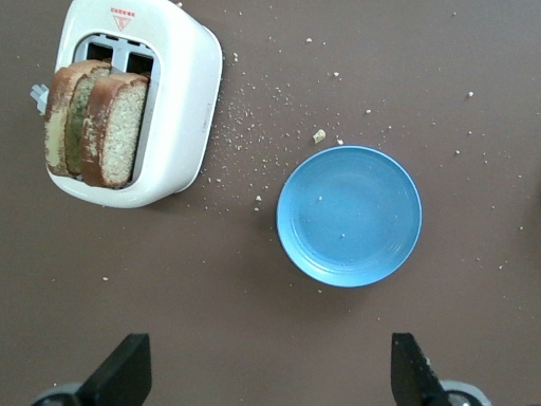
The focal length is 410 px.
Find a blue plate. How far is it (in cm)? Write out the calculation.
Location: (350, 206)
Opposite edges: (277, 216), (421, 216)
Size in the image = 421 - 277 = 144 px
Physical size ≈ 19.6 cm
Depth = focal length · physical size / size in the image = 410 · 19.6 / 144 = 55.8 cm
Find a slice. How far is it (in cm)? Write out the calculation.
Location: (112, 120)
Opposite edges: (100, 186), (121, 74)
Size in the image = √((121 - 100)² + (186 - 74)²) = 114 px
Physical size ≈ 10.1 cm
Depth = focal length · physical size / size in the image = 410 · 10.1 / 114 = 36.3 cm
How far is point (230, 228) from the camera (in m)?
0.588
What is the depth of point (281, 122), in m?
0.562
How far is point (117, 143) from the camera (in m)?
0.373
